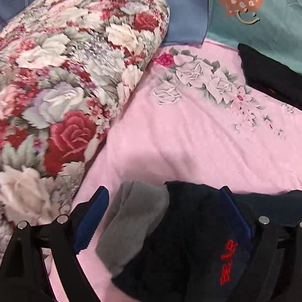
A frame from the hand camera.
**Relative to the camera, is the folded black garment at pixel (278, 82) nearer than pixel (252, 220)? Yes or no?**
no

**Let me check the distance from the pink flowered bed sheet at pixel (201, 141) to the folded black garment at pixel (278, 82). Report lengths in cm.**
28.4 centimeters

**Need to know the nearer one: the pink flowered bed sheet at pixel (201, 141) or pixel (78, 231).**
pixel (78, 231)

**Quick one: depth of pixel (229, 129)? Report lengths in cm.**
24.1 centimeters

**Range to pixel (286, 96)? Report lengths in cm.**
26.1 centimeters

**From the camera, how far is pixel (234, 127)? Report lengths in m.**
0.242 meters

